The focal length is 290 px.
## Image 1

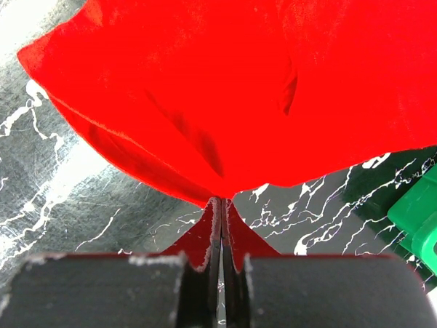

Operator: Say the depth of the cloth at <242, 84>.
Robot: 214 mm
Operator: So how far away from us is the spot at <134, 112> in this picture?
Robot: 203 mm
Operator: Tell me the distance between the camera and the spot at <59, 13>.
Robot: 188 mm
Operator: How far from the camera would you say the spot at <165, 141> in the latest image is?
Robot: 209 mm
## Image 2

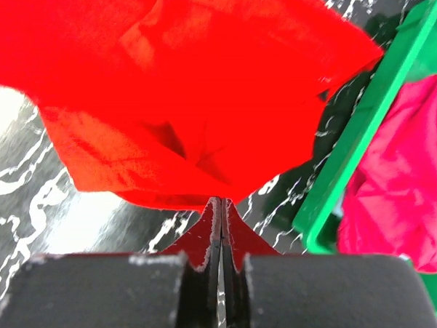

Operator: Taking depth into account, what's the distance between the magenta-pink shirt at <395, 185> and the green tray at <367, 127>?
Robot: 69 mm
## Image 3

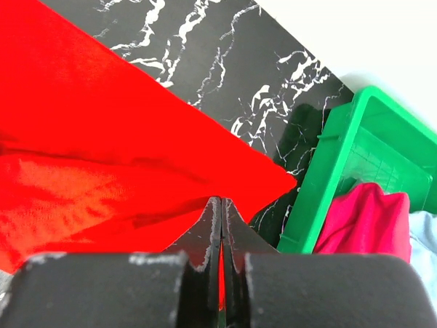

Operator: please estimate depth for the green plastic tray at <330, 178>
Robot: 280 mm
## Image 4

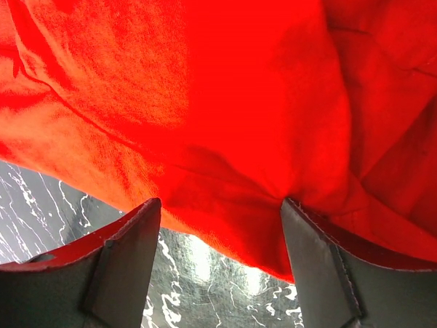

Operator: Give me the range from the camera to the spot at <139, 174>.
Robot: 166 mm
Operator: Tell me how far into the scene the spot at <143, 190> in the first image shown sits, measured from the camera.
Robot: 236 mm
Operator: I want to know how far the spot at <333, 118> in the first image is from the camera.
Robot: 233 mm
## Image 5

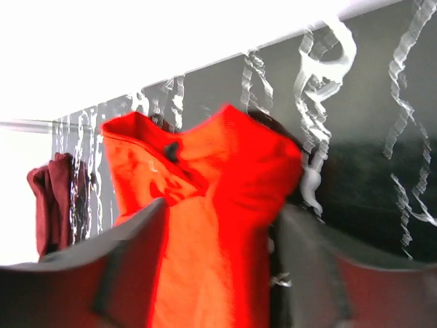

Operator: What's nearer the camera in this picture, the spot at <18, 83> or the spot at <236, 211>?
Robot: the spot at <236, 211>
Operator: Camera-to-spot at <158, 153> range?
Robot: 218 mm
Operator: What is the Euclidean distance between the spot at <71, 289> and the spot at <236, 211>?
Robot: 81 mm
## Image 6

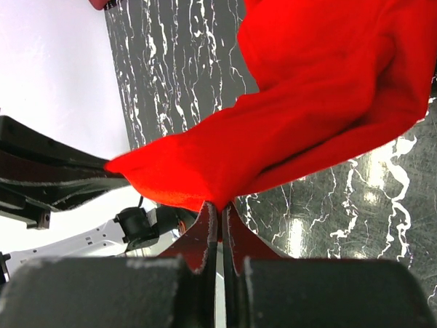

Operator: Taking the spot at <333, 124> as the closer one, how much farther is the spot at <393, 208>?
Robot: 96 mm
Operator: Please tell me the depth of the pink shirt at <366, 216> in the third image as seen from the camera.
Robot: 303 mm
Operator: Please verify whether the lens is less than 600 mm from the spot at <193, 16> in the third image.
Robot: yes
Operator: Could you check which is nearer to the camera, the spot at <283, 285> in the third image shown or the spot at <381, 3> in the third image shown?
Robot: the spot at <283, 285> in the third image shown
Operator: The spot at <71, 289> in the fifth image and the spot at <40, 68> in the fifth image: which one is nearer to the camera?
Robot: the spot at <71, 289> in the fifth image
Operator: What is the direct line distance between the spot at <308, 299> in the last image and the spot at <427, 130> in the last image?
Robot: 260 mm
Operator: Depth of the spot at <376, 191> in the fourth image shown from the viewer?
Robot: 126 mm
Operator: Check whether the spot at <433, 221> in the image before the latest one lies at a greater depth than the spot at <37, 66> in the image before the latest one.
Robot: no
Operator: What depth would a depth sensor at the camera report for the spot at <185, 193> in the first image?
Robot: 226 mm
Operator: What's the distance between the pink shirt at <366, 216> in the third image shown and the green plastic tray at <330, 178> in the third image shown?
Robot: 69 mm
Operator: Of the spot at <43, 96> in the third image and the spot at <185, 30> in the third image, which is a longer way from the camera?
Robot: the spot at <185, 30> in the third image
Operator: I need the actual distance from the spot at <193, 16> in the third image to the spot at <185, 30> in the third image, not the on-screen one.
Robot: 18 mm
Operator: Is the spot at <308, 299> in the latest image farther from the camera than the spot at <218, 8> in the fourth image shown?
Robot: no
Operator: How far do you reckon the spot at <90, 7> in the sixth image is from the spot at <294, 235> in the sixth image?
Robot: 731 mm
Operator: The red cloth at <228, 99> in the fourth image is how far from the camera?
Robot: 128 mm
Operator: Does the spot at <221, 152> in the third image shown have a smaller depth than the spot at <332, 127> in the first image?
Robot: no
